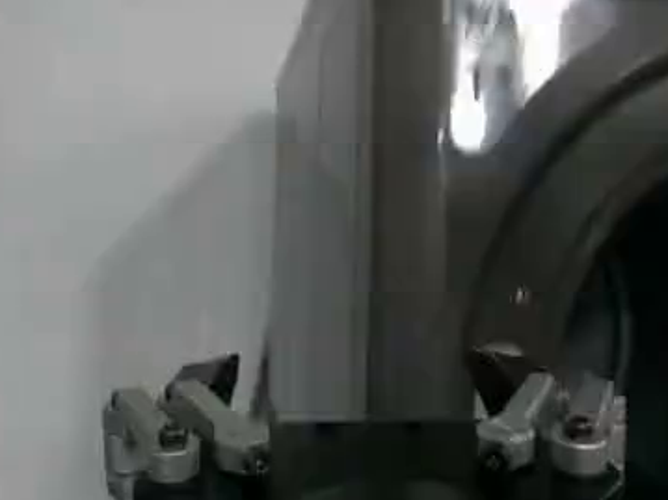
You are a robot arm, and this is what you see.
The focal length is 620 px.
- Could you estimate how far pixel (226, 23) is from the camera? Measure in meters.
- Around 0.916 meters.
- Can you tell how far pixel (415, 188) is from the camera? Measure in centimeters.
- Approximately 41.7 centimeters.
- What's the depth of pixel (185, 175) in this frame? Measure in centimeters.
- Roughly 88.0 centimeters from the viewpoint.
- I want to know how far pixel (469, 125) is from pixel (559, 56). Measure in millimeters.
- My estimate is 83 millimeters.
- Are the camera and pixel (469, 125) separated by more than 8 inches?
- Yes.
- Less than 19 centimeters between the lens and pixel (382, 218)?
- No.
